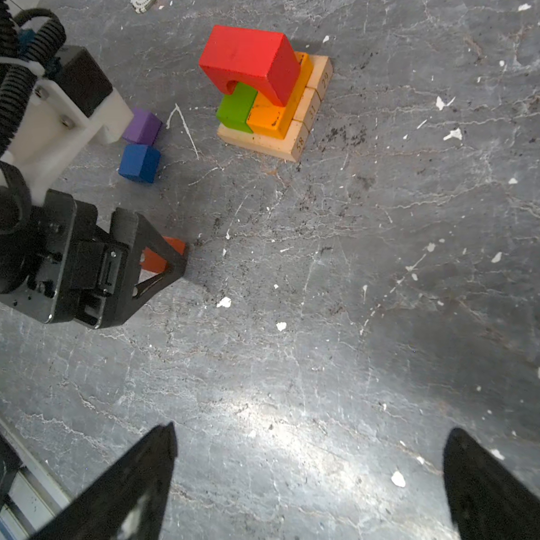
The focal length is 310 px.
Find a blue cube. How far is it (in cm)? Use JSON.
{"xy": [139, 165], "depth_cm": 28.3}
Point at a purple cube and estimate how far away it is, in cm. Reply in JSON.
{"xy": [142, 131], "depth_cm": 29.2}
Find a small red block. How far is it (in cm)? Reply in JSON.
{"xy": [249, 56], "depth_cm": 20.2}
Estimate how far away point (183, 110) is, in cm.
29.8
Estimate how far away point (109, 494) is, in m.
0.07
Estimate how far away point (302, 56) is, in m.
0.23
